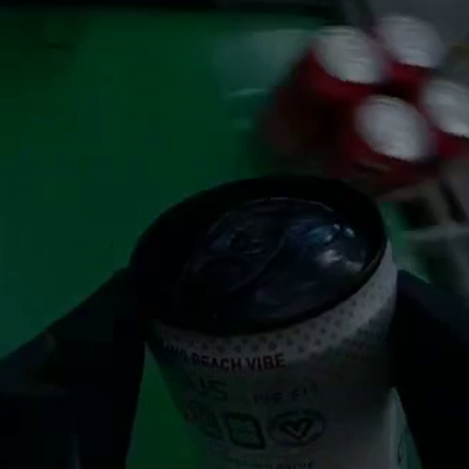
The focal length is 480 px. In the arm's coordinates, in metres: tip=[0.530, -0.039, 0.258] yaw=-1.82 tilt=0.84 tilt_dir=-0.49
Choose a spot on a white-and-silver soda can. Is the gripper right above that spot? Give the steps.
White-and-silver soda can: pixel (272, 331)
Going straight down, the gripper lands at: (255, 290)
Offset right in the picture ≈ -0.006 m (measured in the arm's xy plane; from this camera angle, the point appears right of the landing spot)
Offset up in the picture ≈ -0.015 m
Picture right, in the arm's axes = (cos(yaw), sin(yaw)) = (cos(-1.82), sin(-1.82)) = (-0.247, -0.969)
Picture up, in the arm's axes = (-sin(yaw), cos(yaw)) = (0.969, -0.247)
Move = offset right * picture right + offset up * picture up = -0.006 * (-0.247, -0.969) + (-0.015) * (0.969, -0.247) = (-0.013, 0.010) m
Goal = tip + move = (0.530, -0.039) + (-0.013, 0.010) = (0.517, -0.029) m
Length of the move = sqrt((-0.013)^2 + 0.010^2) = 0.016 m
Lined up (within 0.02 m)? 0.016 < 0.02, so yes
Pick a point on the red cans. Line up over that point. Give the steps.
Red cans: pixel (382, 106)
Going straight down, the gripper lands at: (255, 290)
Offset right in the picture ≈ 0.157 m
Offset up in the picture ≈ 0.189 m
Picture right, in the arm's axes = (cos(yaw), sin(yaw)) = (cos(-1.82), sin(-1.82)) = (-0.247, -0.969)
Picture up, in the arm's axes = (-sin(yaw), cos(yaw)) = (0.969, -0.247)
Move = offset right * picture right + offset up * picture up = 0.157 * (-0.247, -0.969) + 0.189 * (0.969, -0.247) = (0.144, -0.199) m
Goal = tip + move = (0.530, -0.039) + (0.144, -0.199) = (0.674, -0.238) m
Length of the move = sqrt(0.144^2 + (-0.199)^2) = 0.246 m
Already lined up (within 0.02 m)? 0.246 >= 0.02, so no
